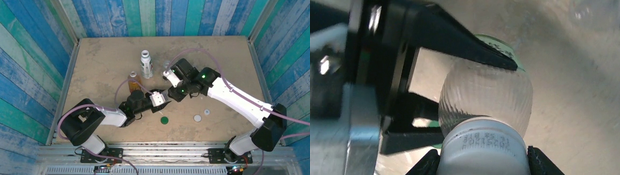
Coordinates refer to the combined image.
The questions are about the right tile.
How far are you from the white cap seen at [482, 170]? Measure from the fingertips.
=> Around 0.7 inches, I'd say.
